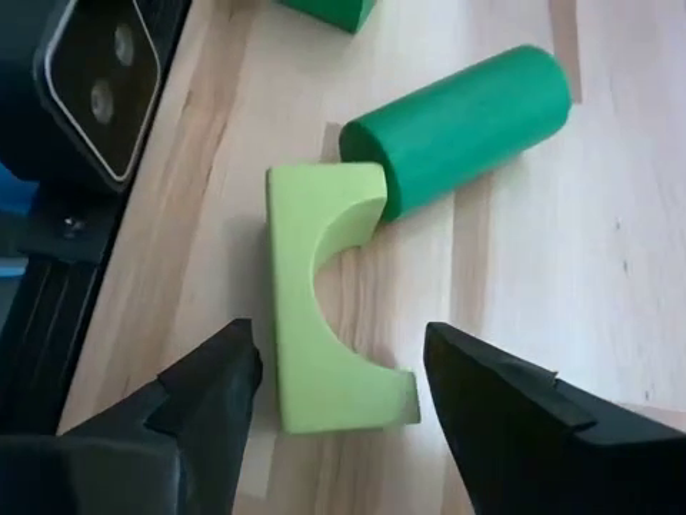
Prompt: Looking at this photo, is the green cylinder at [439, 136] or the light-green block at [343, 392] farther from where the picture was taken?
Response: The green cylinder

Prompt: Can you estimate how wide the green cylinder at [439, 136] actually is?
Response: About 2.7cm

